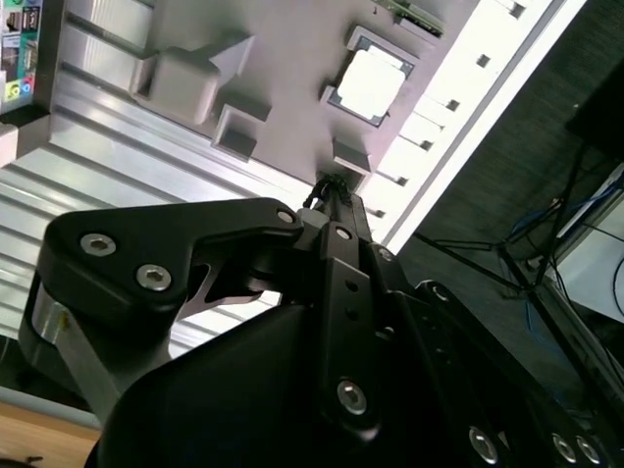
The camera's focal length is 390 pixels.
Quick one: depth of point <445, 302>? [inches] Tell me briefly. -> The distance from the camera to point <445, 302> is 4.7 in.
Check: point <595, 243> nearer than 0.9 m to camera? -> No
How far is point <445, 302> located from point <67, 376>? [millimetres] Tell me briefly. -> From point <445, 302> to point <67, 376> it is 102 mm.
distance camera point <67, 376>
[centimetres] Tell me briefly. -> Point <67, 376> sits 8.5 cm from the camera.
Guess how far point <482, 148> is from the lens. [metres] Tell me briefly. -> Point <482, 148> has a depth from the camera of 1.204 m.
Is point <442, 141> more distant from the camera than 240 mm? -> Yes
